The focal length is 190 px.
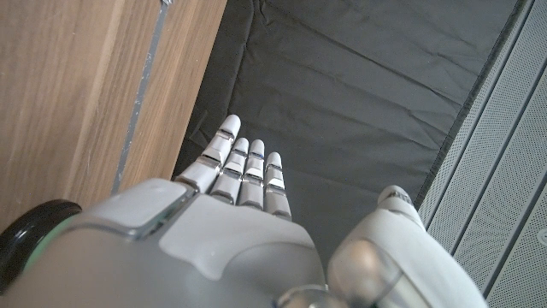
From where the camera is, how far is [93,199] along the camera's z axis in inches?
10.58

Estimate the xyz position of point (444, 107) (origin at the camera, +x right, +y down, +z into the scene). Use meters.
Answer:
(0.581, -0.171, 0.659)

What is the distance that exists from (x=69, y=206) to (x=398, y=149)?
0.809 meters

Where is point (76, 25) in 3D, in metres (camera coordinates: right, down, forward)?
(-0.179, -0.112, 0.170)

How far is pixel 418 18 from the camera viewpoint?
0.588 meters

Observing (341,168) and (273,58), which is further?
(341,168)

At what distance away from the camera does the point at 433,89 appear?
641mm

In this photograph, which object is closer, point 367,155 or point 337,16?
point 337,16

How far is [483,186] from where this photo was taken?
112.2 centimetres

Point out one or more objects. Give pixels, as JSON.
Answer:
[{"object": "green button", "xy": [39, 247]}]

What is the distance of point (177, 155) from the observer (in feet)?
1.776

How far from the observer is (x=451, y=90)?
0.650 meters

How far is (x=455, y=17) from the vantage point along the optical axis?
1.974 ft

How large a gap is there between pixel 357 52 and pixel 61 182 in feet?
2.285

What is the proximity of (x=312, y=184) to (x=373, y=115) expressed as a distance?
0.294m

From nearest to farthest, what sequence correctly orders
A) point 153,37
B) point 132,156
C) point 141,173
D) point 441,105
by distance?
point 153,37, point 132,156, point 141,173, point 441,105

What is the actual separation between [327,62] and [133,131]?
1.724 feet

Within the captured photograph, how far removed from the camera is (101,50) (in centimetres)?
20.1
